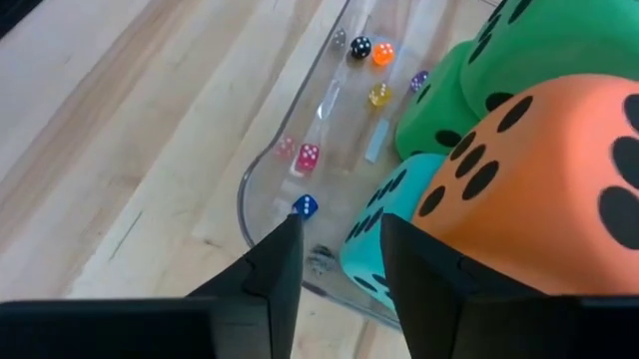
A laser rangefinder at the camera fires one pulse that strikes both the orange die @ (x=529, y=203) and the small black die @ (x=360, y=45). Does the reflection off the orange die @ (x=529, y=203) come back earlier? yes
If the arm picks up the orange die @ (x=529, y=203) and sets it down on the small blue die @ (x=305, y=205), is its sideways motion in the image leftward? yes
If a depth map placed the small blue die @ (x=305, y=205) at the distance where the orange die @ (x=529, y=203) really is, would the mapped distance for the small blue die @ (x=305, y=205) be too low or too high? too low
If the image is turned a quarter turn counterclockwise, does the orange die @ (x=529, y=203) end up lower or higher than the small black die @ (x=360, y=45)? higher
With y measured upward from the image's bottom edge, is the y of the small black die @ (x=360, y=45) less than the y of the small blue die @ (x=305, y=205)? no
